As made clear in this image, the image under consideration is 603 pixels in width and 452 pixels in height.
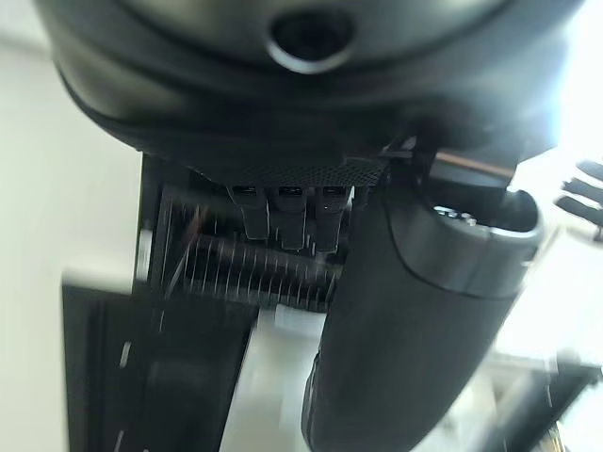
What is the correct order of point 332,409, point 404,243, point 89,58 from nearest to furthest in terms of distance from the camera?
point 89,58 < point 404,243 < point 332,409

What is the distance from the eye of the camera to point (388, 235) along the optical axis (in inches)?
2.66

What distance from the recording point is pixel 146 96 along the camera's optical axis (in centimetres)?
5.2

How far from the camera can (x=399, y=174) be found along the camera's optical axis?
0.213 feet

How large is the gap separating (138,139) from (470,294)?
0.268ft

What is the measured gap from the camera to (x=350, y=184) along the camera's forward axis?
93 millimetres

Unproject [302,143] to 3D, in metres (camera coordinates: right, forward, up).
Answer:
(-0.003, 0.061, 0.020)

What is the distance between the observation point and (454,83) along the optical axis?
0.165 feet

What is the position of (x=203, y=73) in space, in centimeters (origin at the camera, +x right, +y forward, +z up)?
(-1.9, 4.8, 2.8)

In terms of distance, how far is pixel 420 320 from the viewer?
0.072m

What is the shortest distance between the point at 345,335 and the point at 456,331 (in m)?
0.030

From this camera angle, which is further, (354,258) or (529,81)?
(354,258)

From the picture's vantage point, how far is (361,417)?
0.288 ft

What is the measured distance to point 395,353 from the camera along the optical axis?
7.7cm

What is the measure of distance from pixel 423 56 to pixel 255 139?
34 mm

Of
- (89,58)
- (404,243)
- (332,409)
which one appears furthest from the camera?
(332,409)

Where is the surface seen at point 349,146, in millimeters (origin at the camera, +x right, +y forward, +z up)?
(7, 62, 20)

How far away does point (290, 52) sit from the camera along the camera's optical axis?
1.85 inches

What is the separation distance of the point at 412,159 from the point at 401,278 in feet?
0.092

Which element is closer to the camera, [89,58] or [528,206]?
[89,58]

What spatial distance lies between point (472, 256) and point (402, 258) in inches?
0.57

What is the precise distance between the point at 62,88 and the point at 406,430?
45.3 centimetres

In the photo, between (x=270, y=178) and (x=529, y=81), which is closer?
(x=529, y=81)
